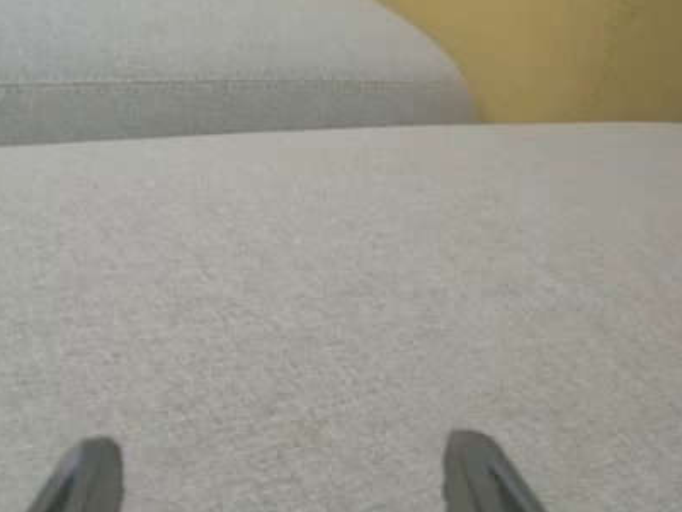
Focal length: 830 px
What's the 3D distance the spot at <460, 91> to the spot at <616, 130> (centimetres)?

23.8 centimetres

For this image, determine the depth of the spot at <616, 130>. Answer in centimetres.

53.5 centimetres

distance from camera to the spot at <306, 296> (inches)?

10.7 inches

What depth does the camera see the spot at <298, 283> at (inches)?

11.0 inches

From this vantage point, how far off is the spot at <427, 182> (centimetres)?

38.3 centimetres

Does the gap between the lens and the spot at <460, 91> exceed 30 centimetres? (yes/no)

Yes

